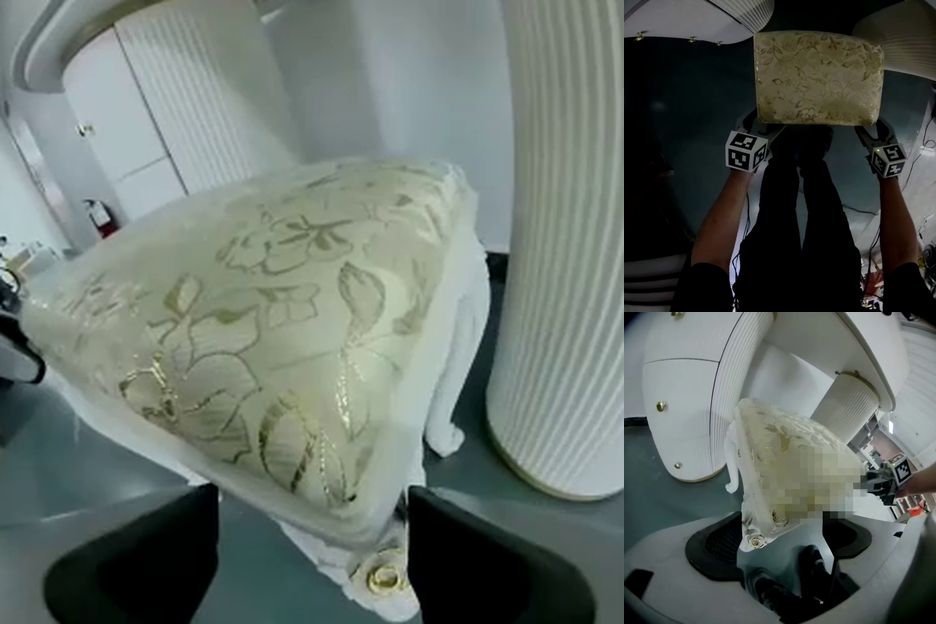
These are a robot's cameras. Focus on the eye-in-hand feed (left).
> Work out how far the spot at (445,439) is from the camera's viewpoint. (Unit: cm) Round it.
Maybe 41 centimeters.
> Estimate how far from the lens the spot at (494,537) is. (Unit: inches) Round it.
It's roughly 2 inches from the lens.
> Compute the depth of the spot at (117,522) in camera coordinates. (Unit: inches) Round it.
About 2 inches from the camera.
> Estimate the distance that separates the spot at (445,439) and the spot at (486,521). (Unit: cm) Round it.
I get 41 centimeters.
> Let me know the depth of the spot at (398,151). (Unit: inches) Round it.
The camera is 18 inches from the spot at (398,151).
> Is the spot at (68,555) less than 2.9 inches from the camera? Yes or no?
Yes.
